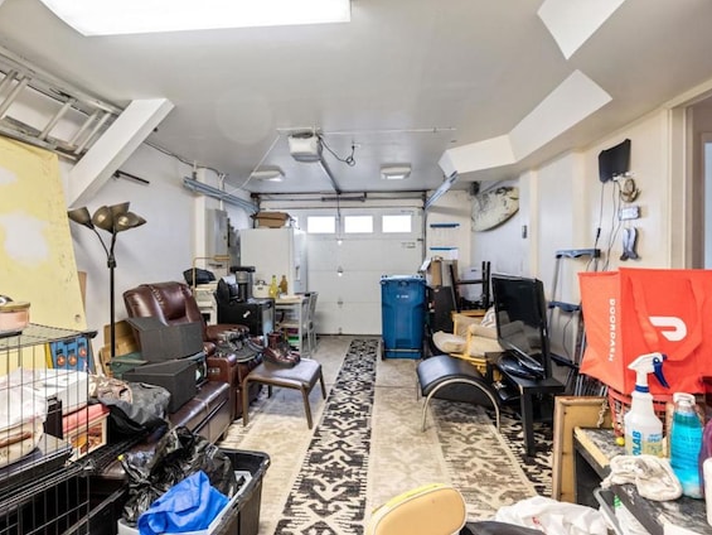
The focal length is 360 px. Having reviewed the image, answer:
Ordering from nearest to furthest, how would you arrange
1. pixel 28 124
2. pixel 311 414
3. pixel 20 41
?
pixel 20 41 → pixel 28 124 → pixel 311 414

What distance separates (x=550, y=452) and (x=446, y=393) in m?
0.74

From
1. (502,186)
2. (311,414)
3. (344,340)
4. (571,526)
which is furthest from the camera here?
(344,340)

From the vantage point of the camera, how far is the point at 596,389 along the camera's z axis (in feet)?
8.59

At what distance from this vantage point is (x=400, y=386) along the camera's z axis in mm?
3799

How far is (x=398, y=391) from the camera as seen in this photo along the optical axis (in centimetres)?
364

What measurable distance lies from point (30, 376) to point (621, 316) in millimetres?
2185

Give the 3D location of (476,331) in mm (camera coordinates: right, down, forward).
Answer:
(1176, 624, 3541)

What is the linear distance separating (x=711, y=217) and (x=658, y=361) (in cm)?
270

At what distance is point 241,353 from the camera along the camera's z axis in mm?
3180

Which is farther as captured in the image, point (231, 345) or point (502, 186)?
point (502, 186)

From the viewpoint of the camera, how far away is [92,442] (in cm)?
150

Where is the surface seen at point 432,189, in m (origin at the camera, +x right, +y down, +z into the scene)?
(1.32, -1.34, 6.22)

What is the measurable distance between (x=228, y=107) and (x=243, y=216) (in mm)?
3431

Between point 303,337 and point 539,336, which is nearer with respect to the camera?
point 539,336

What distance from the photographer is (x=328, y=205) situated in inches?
254

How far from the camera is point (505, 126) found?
3.34 metres

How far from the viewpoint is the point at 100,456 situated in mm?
1491

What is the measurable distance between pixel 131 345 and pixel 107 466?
1.88 metres

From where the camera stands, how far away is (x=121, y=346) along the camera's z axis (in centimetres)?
301

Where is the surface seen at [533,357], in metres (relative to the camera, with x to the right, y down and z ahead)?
(1.26, 0.64, 2.60)

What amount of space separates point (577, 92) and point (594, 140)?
2.30 ft

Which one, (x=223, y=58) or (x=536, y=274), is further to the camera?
(x=536, y=274)
